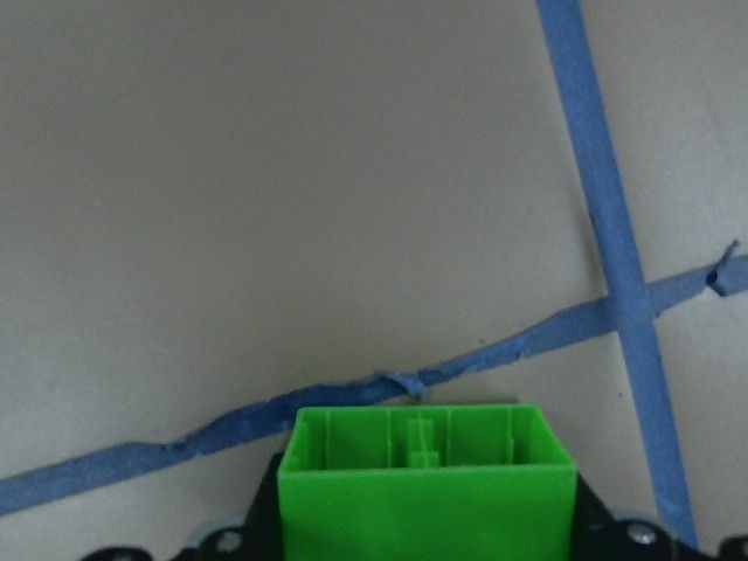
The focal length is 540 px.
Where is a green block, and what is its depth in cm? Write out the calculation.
Position in the image: (450, 482)
Edge pixels: (278, 483), (575, 483)
Size in the image = 575 - 278 = 297 px
Real size ≈ 6.2 cm
Distance from the camera = focal length * real size / size in the image = 540 * 6.2 / 297 = 11.3 cm
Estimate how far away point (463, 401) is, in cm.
14.9
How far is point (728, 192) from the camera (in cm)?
14.0
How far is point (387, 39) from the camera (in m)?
0.131
